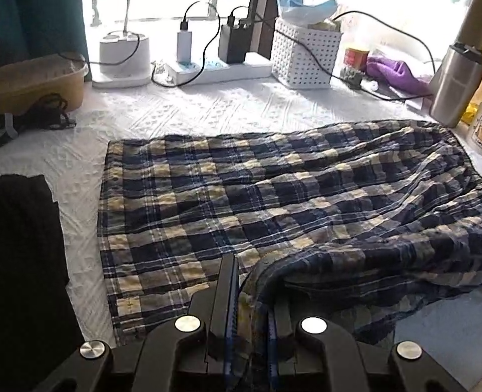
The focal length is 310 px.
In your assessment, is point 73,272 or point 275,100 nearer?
point 73,272

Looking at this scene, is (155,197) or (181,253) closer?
(181,253)

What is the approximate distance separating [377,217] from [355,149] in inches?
4.27

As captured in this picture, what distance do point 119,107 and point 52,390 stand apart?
418 millimetres

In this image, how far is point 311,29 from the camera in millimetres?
447

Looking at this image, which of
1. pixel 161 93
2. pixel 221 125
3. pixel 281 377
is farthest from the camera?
pixel 161 93

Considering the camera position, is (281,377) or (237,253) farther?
(237,253)

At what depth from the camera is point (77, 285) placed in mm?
209

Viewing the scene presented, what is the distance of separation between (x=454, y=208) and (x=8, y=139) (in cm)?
54.9

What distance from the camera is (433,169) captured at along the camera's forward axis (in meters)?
0.336

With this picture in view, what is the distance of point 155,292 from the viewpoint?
0.698ft

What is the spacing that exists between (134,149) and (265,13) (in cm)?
40.9

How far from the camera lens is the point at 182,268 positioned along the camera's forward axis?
9.14 inches

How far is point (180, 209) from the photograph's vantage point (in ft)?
0.904

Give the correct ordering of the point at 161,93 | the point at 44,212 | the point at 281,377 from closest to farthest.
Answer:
the point at 281,377, the point at 44,212, the point at 161,93

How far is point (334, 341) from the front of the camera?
70 mm

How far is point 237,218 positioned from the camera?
0.278 meters

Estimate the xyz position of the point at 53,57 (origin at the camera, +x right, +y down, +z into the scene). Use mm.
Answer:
(-297, -216, 386)

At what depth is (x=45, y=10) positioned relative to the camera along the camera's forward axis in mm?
332

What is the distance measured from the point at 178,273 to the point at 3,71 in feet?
1.353

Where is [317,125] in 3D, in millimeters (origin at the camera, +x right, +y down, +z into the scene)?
(111, -102, 432)

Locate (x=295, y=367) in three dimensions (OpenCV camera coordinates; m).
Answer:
(0.013, 0.042, 0.067)

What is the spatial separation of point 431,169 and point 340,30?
299 mm
